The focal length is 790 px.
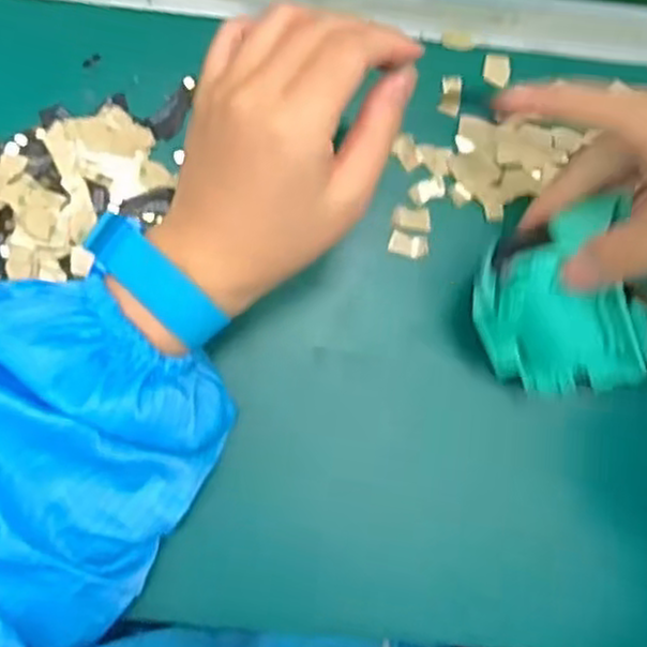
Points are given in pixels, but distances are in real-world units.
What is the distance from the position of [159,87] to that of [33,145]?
71 mm

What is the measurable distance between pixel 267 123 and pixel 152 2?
0.171m

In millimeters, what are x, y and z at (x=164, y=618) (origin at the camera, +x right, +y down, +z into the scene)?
(-74, 131, 390)

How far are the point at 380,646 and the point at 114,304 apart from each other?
0.207m

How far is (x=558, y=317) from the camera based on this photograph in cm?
36.4

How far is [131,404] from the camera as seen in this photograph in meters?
0.306

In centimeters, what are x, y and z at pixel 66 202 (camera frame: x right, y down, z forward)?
(-12.8, -6.1, 38.2)

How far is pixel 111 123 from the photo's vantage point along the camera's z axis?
392mm

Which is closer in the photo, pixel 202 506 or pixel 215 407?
pixel 215 407

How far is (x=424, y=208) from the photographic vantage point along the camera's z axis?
1.350 feet

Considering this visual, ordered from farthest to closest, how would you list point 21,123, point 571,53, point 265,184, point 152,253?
point 571,53, point 21,123, point 152,253, point 265,184

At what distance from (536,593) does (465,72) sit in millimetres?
271

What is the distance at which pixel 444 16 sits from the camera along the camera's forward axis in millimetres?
420

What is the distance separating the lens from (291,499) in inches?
16.04

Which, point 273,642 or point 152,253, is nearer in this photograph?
point 152,253

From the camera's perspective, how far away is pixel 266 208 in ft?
1.007

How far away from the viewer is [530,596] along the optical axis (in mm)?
424

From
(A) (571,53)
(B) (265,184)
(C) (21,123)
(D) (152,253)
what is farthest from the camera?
(A) (571,53)

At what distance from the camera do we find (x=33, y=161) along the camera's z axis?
385 mm

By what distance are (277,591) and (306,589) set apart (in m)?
0.014

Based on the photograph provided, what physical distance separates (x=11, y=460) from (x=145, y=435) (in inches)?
2.03

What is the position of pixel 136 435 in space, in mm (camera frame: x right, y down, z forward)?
(-73, 41, 314)

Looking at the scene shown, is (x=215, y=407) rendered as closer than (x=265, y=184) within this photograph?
No
